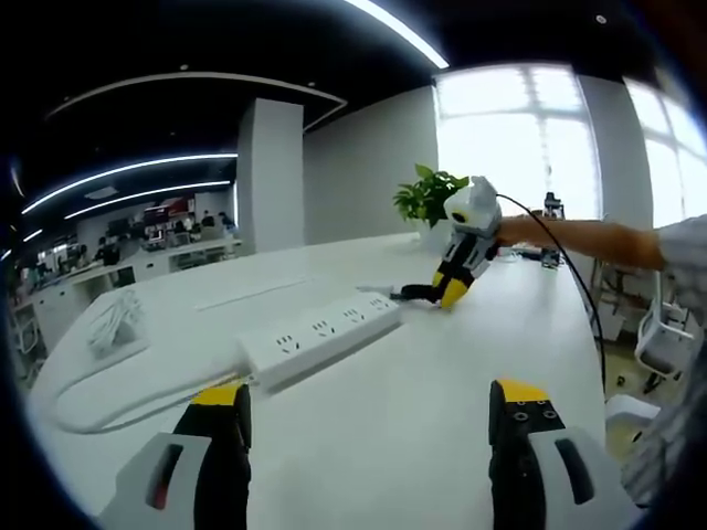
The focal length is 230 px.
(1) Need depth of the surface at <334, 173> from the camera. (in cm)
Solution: 330.9 cm from the camera.
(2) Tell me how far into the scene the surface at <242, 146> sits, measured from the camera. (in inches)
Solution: Approximately 94.2 in.
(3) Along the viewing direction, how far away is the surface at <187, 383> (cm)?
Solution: That's 17.4 cm.
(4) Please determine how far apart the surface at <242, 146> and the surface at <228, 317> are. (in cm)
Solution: ~302.3 cm
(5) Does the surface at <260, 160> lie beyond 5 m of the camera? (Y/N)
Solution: N
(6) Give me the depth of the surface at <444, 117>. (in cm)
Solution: About 203.6 cm.
